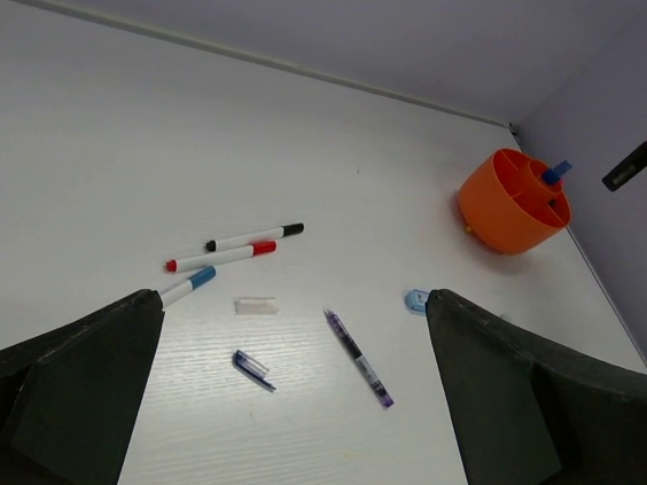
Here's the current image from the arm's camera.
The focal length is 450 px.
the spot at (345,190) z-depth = 61.1 centimetres.
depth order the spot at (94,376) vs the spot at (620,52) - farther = The spot at (620,52).
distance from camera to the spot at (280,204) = 54.1 centimetres.
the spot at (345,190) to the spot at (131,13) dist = 38.8 centimetres.
